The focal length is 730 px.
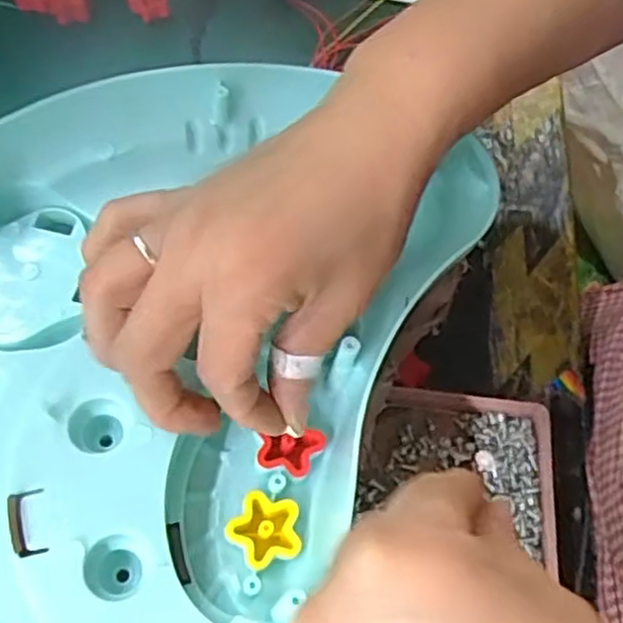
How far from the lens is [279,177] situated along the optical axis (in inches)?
8.87

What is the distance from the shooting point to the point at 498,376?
1.120 feet

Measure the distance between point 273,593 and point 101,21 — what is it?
34.0 centimetres

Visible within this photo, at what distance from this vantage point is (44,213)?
1.012 feet

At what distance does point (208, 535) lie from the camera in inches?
10.37

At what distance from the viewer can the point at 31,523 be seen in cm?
23.9

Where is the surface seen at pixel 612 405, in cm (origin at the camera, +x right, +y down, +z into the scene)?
(11.4, 3.6, 28.2)

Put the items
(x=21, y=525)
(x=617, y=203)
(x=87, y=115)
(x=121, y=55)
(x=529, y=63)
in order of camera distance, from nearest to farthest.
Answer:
(x=21, y=525)
(x=529, y=63)
(x=87, y=115)
(x=121, y=55)
(x=617, y=203)

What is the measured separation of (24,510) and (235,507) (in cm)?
7.4

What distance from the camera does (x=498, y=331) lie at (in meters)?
0.352

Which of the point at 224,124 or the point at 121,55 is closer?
the point at 224,124

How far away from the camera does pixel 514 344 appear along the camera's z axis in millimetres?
349

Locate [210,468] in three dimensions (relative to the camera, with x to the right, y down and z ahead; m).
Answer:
(-0.039, 0.060, 0.276)

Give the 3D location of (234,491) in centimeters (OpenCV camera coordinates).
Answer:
(-2.9, 6.7, 27.0)

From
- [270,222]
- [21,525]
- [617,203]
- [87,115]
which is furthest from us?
[617,203]

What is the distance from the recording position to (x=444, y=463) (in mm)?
313

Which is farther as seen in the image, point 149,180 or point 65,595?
point 149,180

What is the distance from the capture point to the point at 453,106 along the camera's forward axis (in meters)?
0.240

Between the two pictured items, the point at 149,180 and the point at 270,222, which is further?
the point at 149,180

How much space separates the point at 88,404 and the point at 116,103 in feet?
0.428

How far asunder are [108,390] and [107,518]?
4.7 cm

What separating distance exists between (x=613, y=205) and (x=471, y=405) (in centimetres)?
76.7
